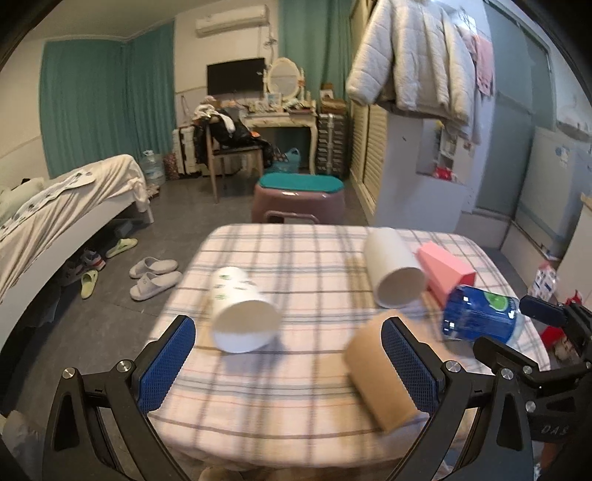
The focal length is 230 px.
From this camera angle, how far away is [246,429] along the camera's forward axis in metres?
0.156

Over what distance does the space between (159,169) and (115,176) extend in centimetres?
142.2

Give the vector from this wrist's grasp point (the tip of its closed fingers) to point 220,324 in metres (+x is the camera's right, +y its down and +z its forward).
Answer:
(-0.062, 0.031, 0.067)

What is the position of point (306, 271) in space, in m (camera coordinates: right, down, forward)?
(0.028, 0.027, 0.335)

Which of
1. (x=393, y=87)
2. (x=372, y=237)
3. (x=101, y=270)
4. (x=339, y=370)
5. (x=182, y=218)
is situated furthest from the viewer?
(x=182, y=218)

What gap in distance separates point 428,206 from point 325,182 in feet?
2.637

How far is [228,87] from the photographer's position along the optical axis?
211.2 cm

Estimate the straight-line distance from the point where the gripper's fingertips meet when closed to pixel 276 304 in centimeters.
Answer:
15.8

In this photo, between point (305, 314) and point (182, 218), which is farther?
point (182, 218)

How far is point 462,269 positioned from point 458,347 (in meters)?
0.102

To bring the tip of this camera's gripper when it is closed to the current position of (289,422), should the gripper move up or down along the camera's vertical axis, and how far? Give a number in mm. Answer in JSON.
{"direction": "down", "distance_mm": 117}

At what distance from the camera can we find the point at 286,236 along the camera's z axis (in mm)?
414

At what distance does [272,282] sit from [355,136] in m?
2.231

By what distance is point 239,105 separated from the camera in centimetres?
224.5

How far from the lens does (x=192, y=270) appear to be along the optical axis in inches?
13.23

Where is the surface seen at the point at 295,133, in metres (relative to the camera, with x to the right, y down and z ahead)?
(0.082, -1.316, 2.248)

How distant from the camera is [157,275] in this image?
41.10 inches

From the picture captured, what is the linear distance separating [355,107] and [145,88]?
9.610ft

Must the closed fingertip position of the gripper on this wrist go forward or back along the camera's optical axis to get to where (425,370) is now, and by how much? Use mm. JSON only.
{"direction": "back", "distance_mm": 67}

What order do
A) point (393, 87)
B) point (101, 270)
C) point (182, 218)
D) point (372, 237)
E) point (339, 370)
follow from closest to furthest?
point (339, 370), point (372, 237), point (393, 87), point (101, 270), point (182, 218)

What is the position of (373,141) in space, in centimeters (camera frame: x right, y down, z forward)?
(64.8, -84.5, 149.4)

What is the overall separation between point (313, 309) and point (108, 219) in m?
1.465

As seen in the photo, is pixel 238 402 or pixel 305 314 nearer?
pixel 238 402

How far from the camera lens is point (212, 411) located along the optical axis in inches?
6.59

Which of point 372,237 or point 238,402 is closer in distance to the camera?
point 238,402

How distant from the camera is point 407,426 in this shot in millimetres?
145

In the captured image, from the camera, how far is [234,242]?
0.398 metres
